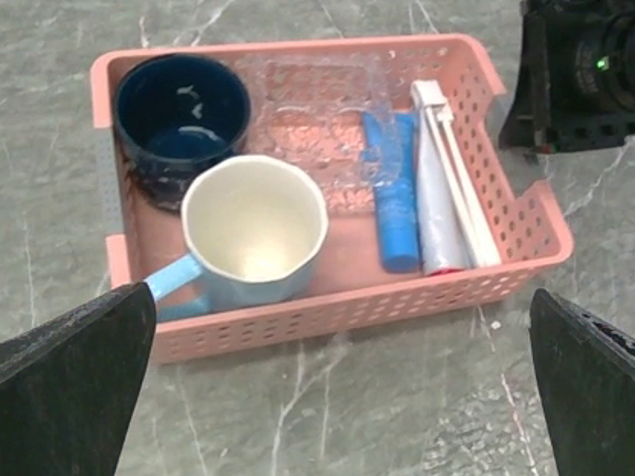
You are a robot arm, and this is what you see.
[INFO] the spot at <478, 165> z distance from camera: 51.4 cm
[INFO] true distance the spot at <567, 371> to the spot at <234, 162>: 29.2 cm
[INFO] sensor-to-spot at <234, 162> distance: 38.8 cm
[INFO] the spot at <452, 362> observed depth: 47.4 cm
[INFO] the spot at <373, 70> distance from lens: 52.4 cm
[INFO] nearer the camera, the spot at <567, 371> or the spot at <612, 272>: the spot at <567, 371>
[INFO] the spot at <470, 162> distance from lens: 52.2 cm
[INFO] direct distance the spot at <373, 70>–the spot at <470, 162>: 10.7 cm
